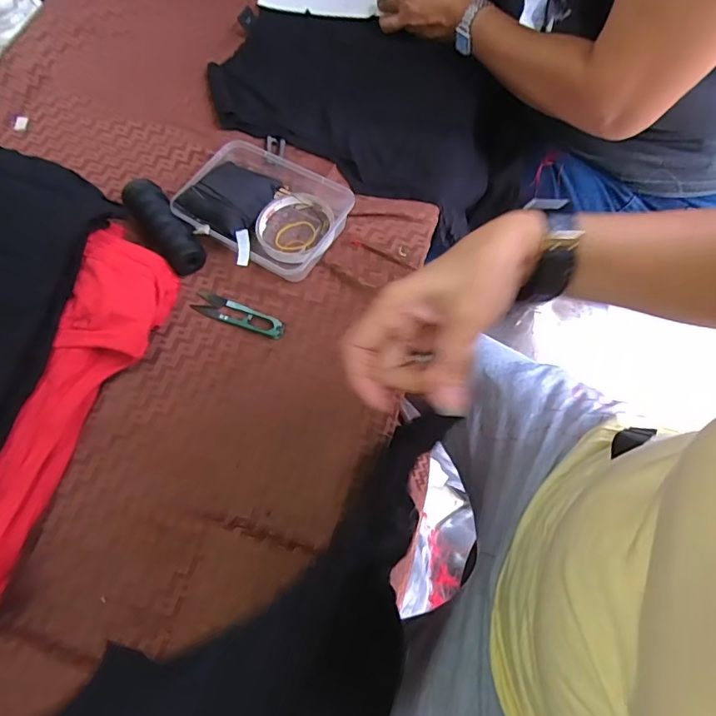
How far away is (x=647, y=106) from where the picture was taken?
0.487 meters

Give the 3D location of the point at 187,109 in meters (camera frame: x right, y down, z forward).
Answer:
(-0.219, -0.319, 0.625)

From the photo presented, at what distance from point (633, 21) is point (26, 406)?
24.65 inches

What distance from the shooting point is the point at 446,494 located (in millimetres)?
1045

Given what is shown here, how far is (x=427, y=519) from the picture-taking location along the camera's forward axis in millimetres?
1016

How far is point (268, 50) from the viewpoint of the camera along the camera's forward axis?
2.172 ft

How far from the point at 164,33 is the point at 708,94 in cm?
68.6

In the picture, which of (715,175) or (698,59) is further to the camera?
(715,175)

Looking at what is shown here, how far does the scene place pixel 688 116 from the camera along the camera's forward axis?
52.8 centimetres

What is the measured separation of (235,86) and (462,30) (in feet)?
0.957

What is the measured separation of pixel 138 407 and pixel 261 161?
312mm

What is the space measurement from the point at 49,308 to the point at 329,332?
10.09 inches

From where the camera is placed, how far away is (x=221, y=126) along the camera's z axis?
0.605 metres

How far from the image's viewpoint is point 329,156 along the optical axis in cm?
57.9

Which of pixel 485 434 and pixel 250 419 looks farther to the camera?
pixel 485 434

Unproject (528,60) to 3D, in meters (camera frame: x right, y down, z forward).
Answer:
(0.188, -0.328, 0.536)

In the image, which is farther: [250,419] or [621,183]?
[621,183]

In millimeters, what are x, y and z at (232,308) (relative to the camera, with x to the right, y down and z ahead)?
(-129, -51, 501)

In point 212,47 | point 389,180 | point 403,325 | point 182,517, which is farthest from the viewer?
point 212,47

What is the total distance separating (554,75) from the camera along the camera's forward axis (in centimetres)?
51.8

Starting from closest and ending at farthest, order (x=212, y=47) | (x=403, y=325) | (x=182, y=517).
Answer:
(x=403, y=325), (x=182, y=517), (x=212, y=47)

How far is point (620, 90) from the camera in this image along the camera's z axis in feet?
1.574

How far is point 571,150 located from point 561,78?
133 mm
